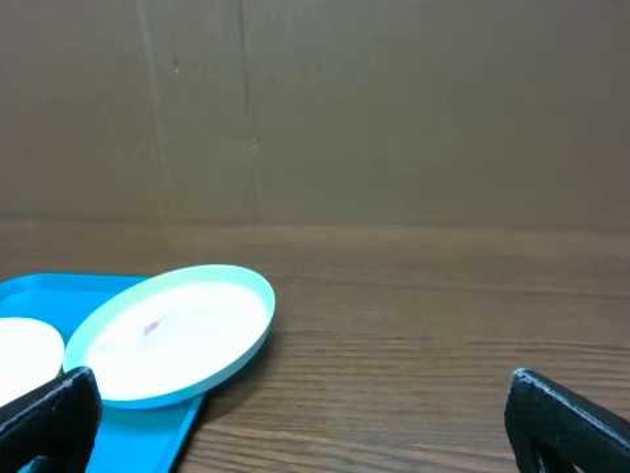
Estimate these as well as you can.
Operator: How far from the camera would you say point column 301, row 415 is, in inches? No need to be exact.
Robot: 13 in
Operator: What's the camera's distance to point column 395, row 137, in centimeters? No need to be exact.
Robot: 59 cm
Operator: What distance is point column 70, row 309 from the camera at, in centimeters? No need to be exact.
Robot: 44 cm
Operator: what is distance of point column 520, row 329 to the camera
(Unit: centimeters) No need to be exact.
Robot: 41 cm
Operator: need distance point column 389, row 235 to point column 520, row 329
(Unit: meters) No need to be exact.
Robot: 0.23 m
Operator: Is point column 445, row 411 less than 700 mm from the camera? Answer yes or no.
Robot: yes
